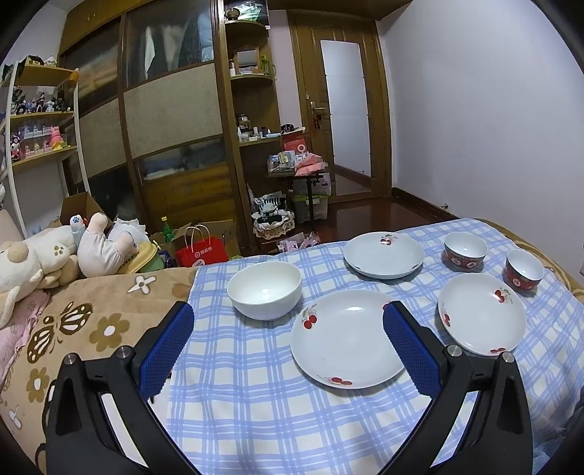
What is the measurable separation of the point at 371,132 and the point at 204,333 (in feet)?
7.240

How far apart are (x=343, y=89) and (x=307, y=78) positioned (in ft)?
1.238

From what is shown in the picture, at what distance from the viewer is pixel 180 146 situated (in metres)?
1.192

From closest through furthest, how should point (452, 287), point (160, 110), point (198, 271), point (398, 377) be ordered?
point (398, 377)
point (452, 287)
point (198, 271)
point (160, 110)

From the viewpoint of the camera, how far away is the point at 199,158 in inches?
52.51

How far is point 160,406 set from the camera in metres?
0.209

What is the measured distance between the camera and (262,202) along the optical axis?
1.481 metres

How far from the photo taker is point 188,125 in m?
1.143

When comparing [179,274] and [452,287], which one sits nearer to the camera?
[452,287]

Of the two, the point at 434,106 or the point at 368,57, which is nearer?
the point at 434,106

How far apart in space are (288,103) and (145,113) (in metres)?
1.179

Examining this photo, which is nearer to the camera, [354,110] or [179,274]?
[179,274]

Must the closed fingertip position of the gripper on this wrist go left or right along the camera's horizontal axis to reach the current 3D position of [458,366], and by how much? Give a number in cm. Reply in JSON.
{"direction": "right", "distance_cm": 5.9}

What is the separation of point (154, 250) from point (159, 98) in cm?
98.4

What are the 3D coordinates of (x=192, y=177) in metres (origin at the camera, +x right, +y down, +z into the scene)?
(-0.642, -0.404, 1.356)

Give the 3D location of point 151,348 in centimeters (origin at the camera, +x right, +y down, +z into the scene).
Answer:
(-5.2, 4.2, 6.6)

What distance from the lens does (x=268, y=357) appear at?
0.996ft

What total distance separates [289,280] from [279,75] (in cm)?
188.5

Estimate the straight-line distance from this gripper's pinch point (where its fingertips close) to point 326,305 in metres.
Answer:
0.258

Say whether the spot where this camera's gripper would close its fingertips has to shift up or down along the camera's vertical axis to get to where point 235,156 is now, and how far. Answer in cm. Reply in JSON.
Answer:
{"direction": "up", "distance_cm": 52.5}

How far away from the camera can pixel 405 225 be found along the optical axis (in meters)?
1.637

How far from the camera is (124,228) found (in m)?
0.816

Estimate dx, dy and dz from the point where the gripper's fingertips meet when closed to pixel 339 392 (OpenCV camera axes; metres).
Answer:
(0.065, 0.162, 0.102)

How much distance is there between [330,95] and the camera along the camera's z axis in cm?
177.8

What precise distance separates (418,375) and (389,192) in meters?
2.457

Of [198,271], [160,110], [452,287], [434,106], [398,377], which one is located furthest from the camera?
[434,106]

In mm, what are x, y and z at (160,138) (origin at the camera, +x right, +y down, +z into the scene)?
(-797, -619, 1133)
